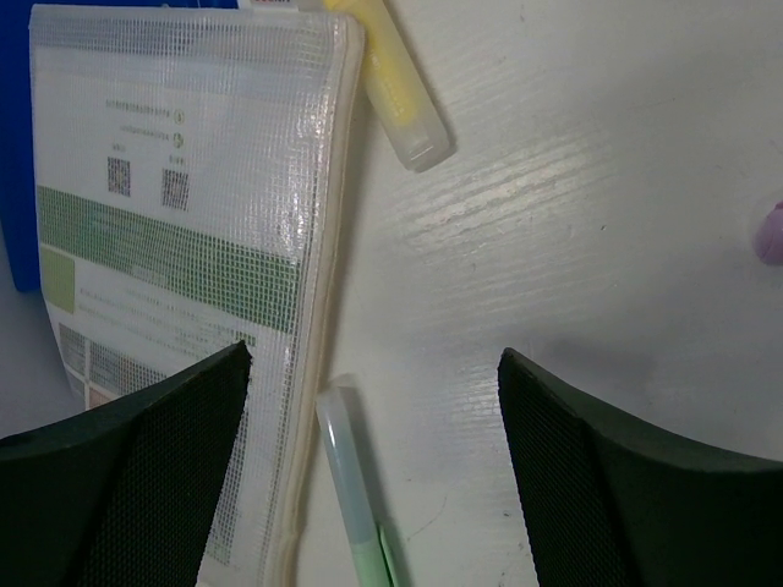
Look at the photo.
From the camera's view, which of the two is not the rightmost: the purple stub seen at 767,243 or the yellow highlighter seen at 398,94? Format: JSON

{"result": "the yellow highlighter"}

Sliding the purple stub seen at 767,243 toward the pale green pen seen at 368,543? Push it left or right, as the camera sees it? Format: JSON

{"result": "left"}

